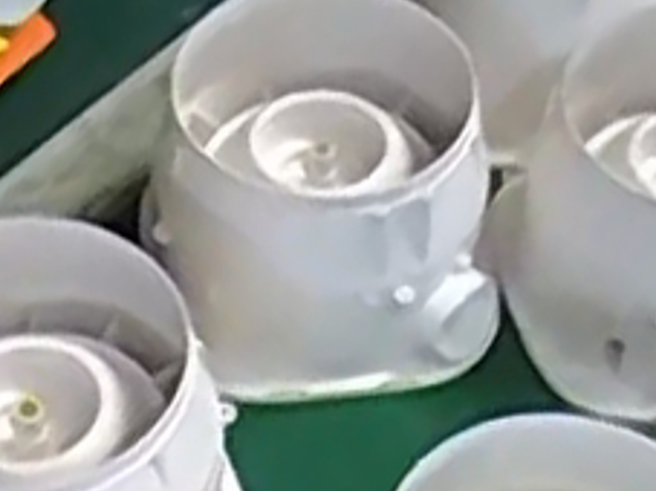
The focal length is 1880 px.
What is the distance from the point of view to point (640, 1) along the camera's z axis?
73.5 centimetres

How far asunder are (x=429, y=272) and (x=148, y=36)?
20.3cm

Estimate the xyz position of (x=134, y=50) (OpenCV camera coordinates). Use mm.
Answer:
(-83, -84, 815)

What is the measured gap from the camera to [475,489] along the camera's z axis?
0.62 meters

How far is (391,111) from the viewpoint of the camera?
2.465 ft

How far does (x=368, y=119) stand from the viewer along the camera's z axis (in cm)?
71.5

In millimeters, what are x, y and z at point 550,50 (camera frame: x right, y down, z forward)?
(90, -79, 765)

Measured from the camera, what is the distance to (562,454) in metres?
0.59

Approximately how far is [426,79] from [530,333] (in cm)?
10.7

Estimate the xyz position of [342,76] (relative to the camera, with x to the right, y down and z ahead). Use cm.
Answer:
(0.6, -6.7, 75.2)

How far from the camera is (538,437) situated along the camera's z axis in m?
0.59

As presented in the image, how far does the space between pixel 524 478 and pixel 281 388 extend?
0.13 meters

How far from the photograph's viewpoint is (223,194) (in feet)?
2.18

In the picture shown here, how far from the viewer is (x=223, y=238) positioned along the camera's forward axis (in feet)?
2.22

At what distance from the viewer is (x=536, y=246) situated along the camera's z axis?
2.346 ft
